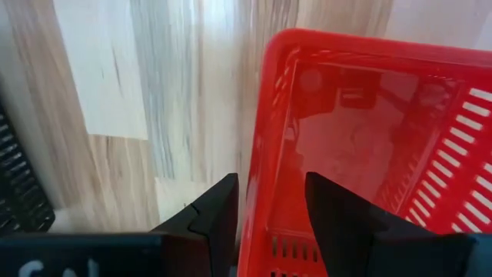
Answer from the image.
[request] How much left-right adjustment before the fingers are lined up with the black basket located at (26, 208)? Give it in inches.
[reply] Probably 6.8 in left.
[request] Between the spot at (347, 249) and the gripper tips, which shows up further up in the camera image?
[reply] The gripper tips are further up in the camera image.
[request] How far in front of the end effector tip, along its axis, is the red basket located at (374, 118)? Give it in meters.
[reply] 0.044 m forward.
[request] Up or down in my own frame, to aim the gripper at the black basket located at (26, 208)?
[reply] Shift down.
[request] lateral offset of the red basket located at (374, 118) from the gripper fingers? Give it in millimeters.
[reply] It comes to 63 mm right.
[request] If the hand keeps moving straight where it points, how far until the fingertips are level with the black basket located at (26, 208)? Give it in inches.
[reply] 2.1 in or so.
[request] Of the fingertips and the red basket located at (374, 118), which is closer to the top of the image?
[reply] The red basket located at (374, 118) is closer to the top edge than the fingertips.
